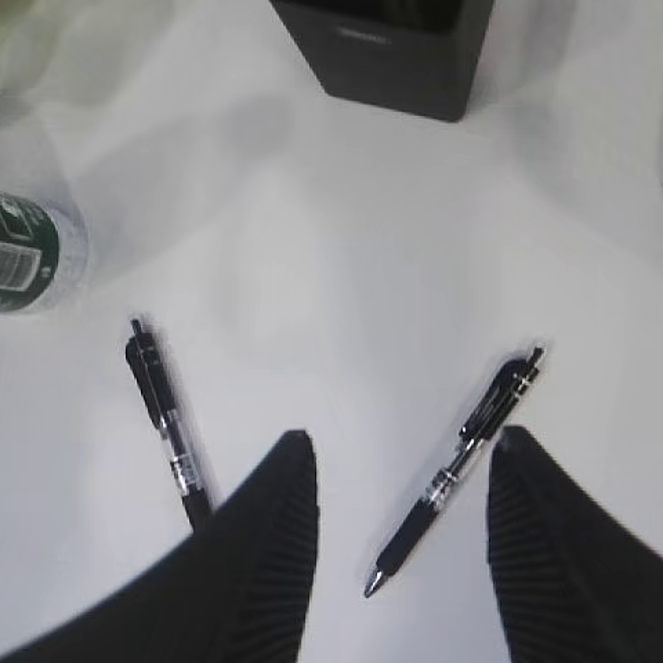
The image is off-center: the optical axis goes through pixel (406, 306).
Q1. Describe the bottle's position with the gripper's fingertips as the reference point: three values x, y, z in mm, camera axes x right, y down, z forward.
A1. (-175, -50, 183)

